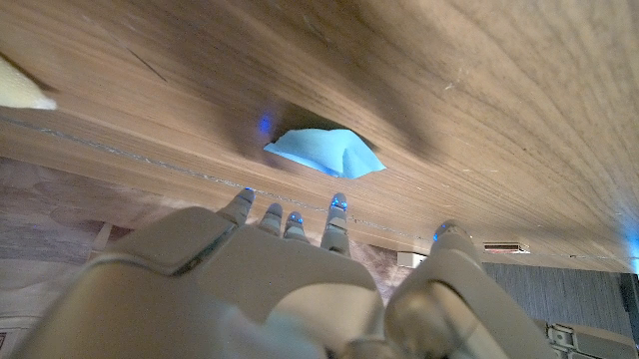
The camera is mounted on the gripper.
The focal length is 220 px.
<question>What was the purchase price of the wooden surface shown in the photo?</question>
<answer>The price of the wooden surface cannot be determined from the photo.</answer>
<question>Estimate the camera's range to the blue note near <324, 153>.</question>
<answer>The depth is 17.1 centimetres.</answer>
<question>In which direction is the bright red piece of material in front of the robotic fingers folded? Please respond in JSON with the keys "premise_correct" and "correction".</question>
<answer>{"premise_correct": false, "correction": "The piece of material in front of the robotic fingers is light blue, not bright red."}</answer>
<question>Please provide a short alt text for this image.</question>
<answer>A robotic hand reaches towards a small item lying on a wooden surface.</answer>
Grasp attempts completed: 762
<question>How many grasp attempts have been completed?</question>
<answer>762 grasp attempts</answer>
<question>the surface at <445, 92> vs the surface at <112, 140>, which is further away</question>
<answer>the surface at <112, 140></answer>
